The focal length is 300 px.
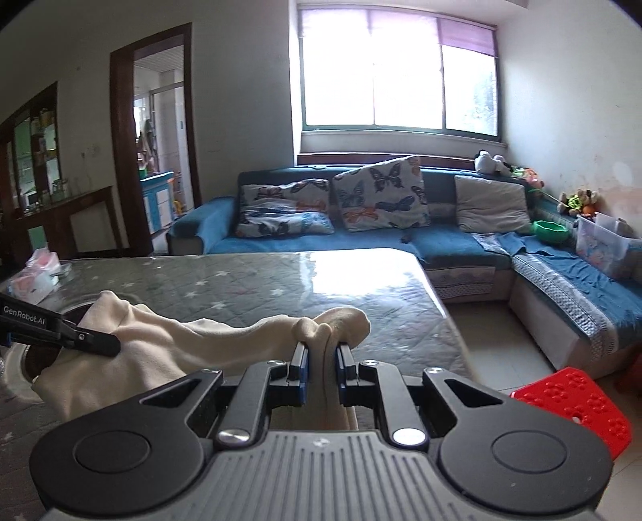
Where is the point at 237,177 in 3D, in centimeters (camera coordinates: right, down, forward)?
(-64.7, -77.1, 210.1)

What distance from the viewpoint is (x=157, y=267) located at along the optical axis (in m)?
0.600

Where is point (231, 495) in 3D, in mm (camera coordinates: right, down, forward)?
(-16, 39, 41)

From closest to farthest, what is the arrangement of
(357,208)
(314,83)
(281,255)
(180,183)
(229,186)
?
1. (281,255)
2. (357,208)
3. (229,186)
4. (314,83)
5. (180,183)

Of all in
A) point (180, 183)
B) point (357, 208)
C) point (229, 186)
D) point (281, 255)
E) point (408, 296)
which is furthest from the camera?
point (180, 183)

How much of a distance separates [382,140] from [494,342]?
2003mm

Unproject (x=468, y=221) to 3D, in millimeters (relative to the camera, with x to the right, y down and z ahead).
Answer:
(979, -388, 1812)

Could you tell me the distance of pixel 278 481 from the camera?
0.045m

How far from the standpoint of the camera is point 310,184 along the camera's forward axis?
1.914 m

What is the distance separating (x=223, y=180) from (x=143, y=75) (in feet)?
8.968

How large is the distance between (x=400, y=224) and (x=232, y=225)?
3.583ft

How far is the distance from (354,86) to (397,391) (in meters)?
2.968

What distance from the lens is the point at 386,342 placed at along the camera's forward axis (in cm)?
35.5

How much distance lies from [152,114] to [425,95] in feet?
11.721

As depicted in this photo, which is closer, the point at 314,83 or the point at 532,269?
the point at 532,269

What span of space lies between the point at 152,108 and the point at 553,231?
473.9 centimetres

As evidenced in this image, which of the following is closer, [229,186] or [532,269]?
[532,269]

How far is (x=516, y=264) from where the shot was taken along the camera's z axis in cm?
136.9

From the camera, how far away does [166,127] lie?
357.2 centimetres

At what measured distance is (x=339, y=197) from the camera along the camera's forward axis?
192.7cm

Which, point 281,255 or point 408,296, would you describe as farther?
point 281,255

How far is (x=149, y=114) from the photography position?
10.298 feet

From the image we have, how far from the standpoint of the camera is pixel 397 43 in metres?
2.113
